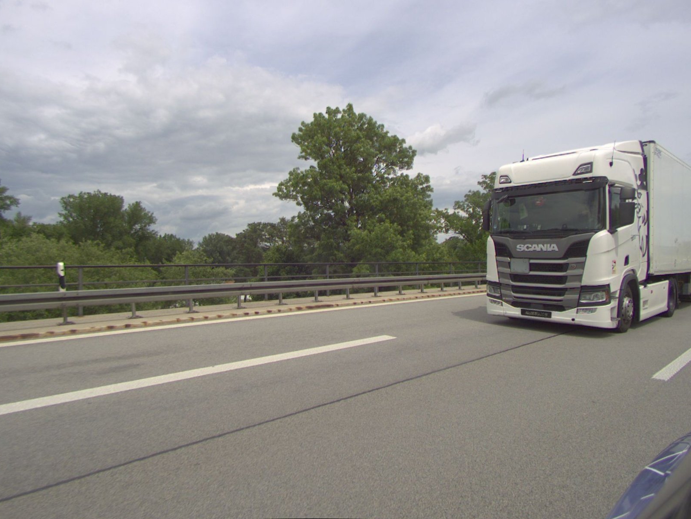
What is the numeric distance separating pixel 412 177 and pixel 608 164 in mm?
31117

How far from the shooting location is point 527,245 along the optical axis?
30.5 feet

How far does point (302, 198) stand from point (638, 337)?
2769 cm

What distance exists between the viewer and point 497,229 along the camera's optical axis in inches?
407

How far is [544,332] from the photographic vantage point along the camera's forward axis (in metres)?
8.60

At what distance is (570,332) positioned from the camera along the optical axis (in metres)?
8.63

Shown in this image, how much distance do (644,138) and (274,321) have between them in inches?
347

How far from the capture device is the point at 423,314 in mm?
10573

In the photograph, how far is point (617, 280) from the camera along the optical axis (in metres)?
8.45

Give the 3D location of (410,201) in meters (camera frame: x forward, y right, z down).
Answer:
(33.60, 5.00, -4.33)

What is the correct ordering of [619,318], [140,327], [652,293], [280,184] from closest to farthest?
1. [140,327]
2. [619,318]
3. [652,293]
4. [280,184]

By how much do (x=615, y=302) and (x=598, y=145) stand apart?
344 cm

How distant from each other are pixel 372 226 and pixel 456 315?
72.6ft

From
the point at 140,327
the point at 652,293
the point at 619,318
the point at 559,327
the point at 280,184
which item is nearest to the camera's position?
the point at 140,327

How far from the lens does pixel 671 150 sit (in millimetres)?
10855

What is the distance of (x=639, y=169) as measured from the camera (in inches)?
377

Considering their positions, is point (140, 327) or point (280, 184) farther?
point (280, 184)

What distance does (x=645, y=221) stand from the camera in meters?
9.61

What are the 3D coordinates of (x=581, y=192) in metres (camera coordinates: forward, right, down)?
(10.41, 5.48, -1.51)

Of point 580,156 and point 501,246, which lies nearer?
point 580,156

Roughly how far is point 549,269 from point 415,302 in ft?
15.6

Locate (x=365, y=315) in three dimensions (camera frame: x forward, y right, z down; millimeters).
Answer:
(10181, 456, 1267)

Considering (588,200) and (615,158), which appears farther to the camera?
(588,200)
